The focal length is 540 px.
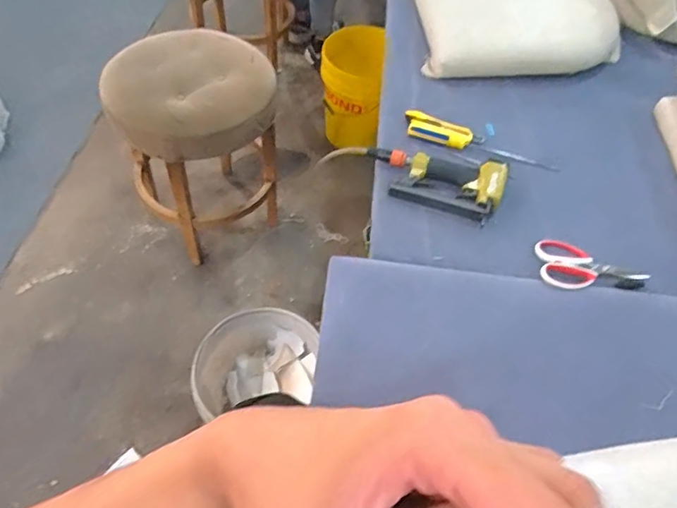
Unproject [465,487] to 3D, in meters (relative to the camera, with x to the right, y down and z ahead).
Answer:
(0.035, 0.065, 0.151)

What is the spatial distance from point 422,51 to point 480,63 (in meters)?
0.13

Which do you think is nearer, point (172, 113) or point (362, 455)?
point (362, 455)

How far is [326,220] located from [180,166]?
68.4 cm

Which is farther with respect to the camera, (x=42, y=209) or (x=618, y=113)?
(x=42, y=209)

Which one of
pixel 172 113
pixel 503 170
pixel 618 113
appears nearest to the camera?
pixel 503 170

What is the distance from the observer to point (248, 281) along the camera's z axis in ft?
5.86

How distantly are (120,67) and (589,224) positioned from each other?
46.77 inches

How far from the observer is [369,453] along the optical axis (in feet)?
0.55

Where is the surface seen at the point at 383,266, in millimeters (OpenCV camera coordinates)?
(75, 20, 894)

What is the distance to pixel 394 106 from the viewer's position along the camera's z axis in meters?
1.08

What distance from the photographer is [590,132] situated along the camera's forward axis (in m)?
1.10

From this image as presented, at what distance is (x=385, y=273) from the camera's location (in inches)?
35.23

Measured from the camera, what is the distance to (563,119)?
1110 millimetres

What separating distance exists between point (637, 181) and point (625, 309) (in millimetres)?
293

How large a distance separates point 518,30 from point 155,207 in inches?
48.34

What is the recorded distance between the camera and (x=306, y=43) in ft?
7.80

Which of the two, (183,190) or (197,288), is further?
(197,288)

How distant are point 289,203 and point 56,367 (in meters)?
0.92

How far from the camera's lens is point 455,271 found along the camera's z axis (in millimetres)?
886

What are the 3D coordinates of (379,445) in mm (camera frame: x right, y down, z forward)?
(12, 59, 167)

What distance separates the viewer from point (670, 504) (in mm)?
237

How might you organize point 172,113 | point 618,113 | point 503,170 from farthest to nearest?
point 172,113 → point 618,113 → point 503,170
